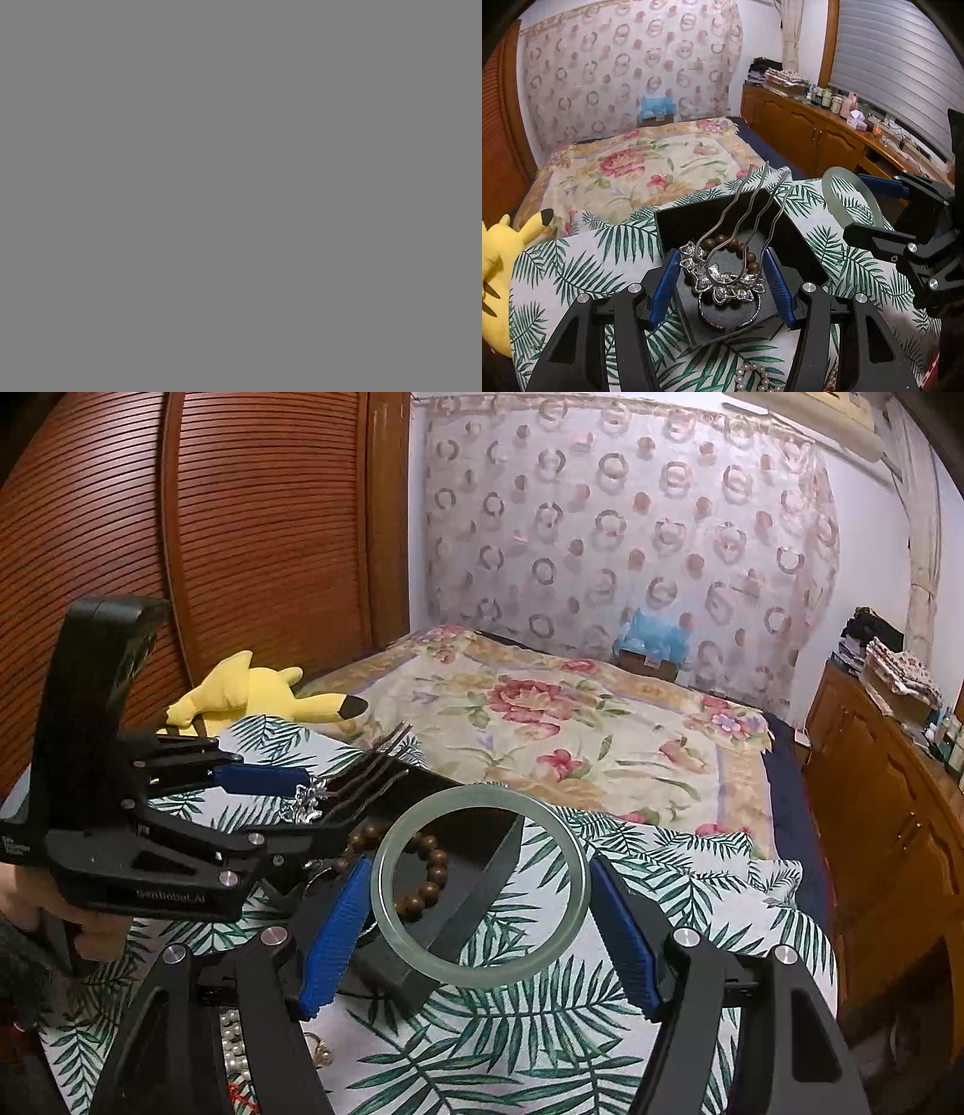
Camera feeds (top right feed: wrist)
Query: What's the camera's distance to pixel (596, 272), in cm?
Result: Approximately 17.2 cm.
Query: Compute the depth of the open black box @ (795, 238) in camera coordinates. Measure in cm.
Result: Maybe 17.6 cm.
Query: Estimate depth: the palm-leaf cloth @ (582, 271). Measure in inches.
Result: I'd say 6.6 in.
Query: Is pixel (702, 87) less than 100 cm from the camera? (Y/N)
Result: N
